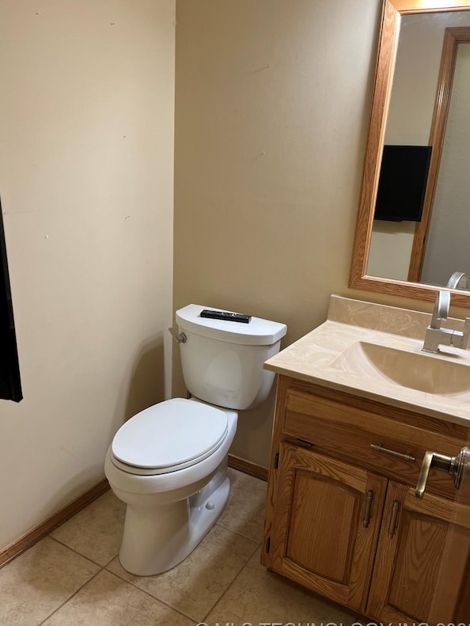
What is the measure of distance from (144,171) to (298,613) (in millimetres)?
1683

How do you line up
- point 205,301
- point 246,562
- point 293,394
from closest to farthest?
point 293,394, point 246,562, point 205,301

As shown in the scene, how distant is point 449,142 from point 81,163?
3.95ft

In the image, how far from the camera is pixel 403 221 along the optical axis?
1639 mm

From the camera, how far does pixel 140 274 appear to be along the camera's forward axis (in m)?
2.00

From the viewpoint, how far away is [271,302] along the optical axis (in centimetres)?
196

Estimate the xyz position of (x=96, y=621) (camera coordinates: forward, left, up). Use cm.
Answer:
(147, 43, -96)

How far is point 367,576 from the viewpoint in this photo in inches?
55.3

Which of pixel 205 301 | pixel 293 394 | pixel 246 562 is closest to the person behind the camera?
pixel 293 394

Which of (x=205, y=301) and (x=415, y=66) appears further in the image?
(x=205, y=301)

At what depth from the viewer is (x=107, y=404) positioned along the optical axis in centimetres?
196

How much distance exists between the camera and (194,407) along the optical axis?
1803 mm

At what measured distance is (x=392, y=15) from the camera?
149 centimetres

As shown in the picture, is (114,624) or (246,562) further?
(246,562)

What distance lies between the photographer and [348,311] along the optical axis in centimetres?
177

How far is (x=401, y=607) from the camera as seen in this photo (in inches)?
54.0

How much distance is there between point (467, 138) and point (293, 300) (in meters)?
0.81

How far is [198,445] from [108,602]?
0.58 m

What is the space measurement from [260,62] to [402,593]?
181 cm

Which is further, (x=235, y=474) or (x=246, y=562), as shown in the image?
(x=235, y=474)

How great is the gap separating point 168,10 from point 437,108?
1.10 meters

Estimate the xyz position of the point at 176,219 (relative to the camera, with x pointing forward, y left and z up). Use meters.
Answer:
(2.11, 0.26, 0.42)

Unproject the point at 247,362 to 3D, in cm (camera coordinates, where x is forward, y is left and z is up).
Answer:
(181, -5, -19)
